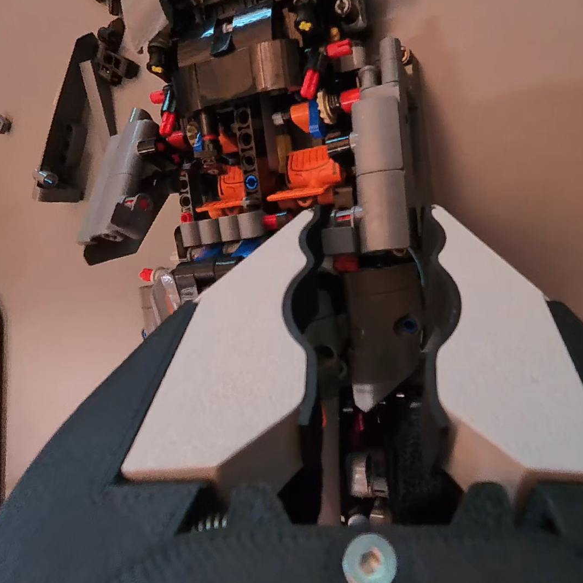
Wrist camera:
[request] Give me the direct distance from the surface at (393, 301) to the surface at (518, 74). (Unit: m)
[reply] ~0.097 m
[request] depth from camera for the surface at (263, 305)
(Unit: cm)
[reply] ~9.6 cm
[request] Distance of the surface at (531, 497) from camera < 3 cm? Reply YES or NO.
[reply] NO
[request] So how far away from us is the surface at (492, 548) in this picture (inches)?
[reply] ~1.9 in
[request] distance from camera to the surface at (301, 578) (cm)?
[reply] ~5.1 cm
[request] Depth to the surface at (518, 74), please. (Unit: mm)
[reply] ~142 mm
